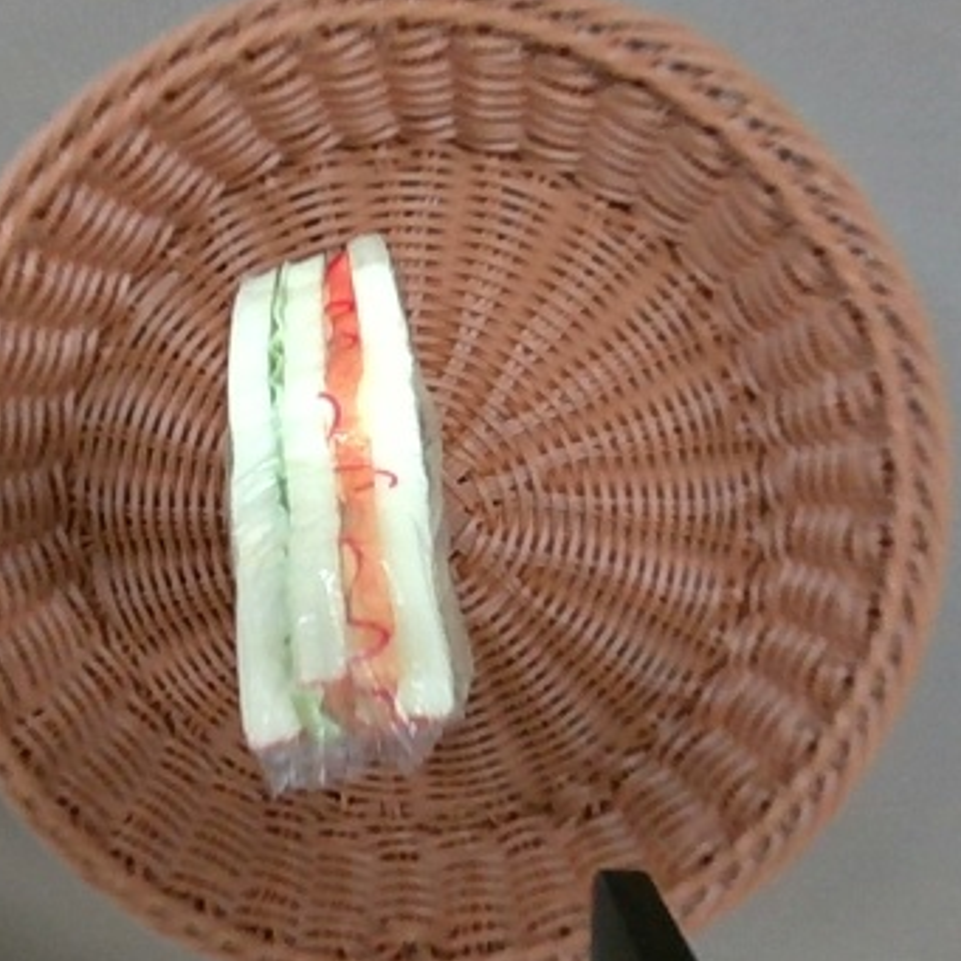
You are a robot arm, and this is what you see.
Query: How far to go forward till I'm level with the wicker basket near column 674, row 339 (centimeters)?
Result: 18.3cm or so.
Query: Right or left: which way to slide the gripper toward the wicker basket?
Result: Right for the wicker basket.
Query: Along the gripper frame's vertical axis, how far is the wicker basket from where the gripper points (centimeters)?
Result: 8.3cm up.
